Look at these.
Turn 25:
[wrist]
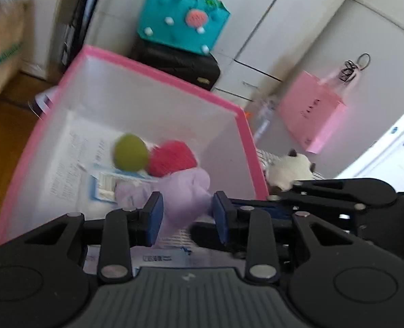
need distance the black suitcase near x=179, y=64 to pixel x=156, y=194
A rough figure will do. 80 centimetres
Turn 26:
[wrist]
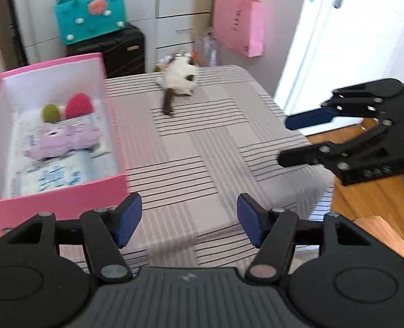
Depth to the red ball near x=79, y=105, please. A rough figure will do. 42 centimetres
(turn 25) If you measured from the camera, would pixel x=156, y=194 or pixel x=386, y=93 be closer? pixel x=156, y=194
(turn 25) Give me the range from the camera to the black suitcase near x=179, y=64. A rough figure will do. 86 centimetres
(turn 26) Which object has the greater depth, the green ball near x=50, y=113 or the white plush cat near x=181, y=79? the white plush cat
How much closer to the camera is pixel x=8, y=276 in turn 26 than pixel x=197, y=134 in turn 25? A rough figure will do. 29 centimetres
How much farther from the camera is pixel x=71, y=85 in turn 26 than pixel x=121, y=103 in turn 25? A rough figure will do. 14 centimetres
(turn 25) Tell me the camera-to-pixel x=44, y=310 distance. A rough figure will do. 4 centimetres
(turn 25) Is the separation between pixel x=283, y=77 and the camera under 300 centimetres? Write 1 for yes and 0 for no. 1
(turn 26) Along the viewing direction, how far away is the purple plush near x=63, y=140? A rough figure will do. 33 centimetres
